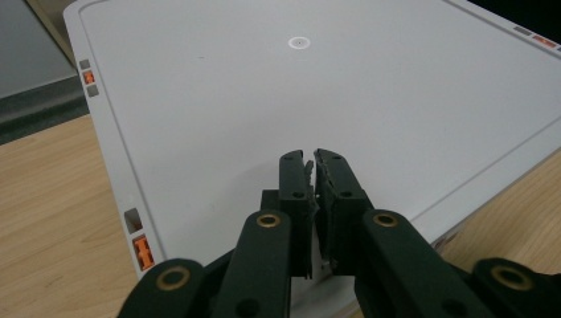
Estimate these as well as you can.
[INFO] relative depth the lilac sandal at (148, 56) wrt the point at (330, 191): Lilac sandal not found
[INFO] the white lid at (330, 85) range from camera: 15.0 centimeters
